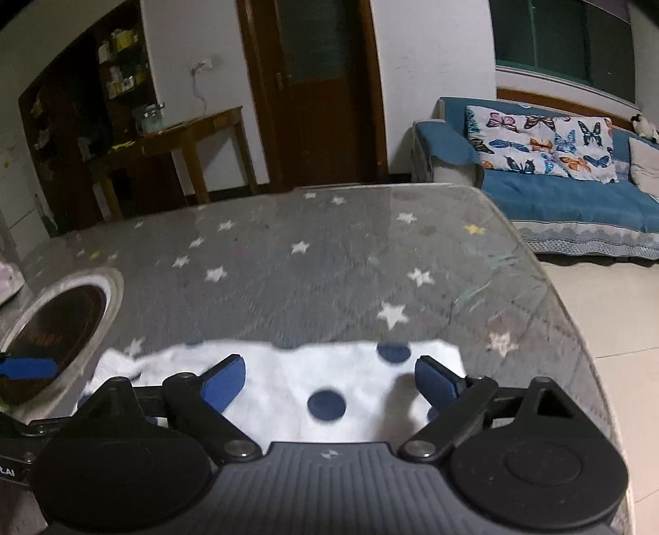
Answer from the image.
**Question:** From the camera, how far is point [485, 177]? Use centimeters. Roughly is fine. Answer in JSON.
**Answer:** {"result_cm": 127}

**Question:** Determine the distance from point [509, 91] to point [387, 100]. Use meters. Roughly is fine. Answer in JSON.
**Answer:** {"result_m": 0.95}

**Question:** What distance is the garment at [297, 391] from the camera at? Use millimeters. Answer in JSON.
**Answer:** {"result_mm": 151}

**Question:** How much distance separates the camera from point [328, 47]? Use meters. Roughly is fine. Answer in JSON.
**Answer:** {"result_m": 1.66}

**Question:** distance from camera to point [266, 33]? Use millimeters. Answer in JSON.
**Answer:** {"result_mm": 1524}

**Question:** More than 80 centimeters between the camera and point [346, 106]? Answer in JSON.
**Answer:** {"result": true}

